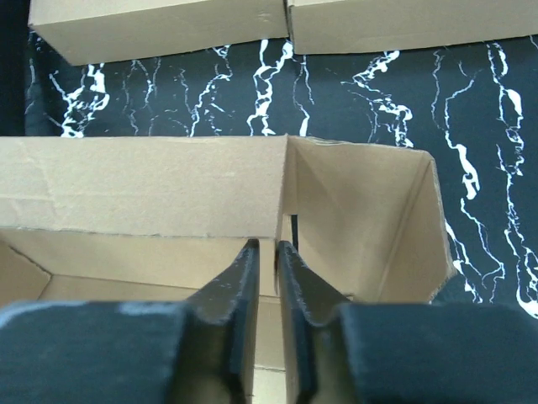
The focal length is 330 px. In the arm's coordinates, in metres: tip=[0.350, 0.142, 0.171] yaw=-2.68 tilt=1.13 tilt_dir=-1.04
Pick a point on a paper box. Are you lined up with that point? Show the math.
Paper box: pixel (325, 25)
Where the gripper would land if lowered straight down: (268, 248)
Offset right in the image ≈ 0.036 m
Offset up in the image ≈ 0.222 m
Image right, in the arm's axes = (cos(yaw), sin(yaw)) = (cos(-2.68), sin(-2.68)) = (-0.895, -0.445)
Image up, in the arm's axes = (-sin(yaw), cos(yaw)) = (0.445, -0.895)
Move = offset right · image right + offset up · image up = 0.036 · (-0.895, -0.445) + 0.222 · (0.445, -0.895) = (0.067, -0.215) m
Goal = tip + move = (0.350, 0.142) + (0.067, -0.215) = (0.417, -0.073) m
Distance to move = √(0.067² + (-0.215)²) = 0.225 m
Lined up (within 0.02 m)? 0.225 ≥ 0.02, so no
